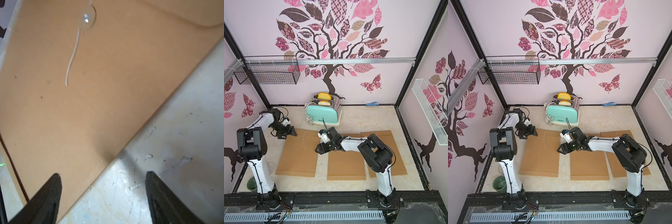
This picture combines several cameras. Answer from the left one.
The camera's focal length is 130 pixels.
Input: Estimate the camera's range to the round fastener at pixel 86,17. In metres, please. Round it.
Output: Estimated at 0.16 m.
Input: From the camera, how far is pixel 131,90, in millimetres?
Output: Maybe 122 mm.
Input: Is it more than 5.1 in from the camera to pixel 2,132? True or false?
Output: True
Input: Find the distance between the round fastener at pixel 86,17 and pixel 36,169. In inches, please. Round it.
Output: ~8 in
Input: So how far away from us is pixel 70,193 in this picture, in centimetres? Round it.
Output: It's about 15 cm away.
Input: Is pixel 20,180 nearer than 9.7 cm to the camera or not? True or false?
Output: False
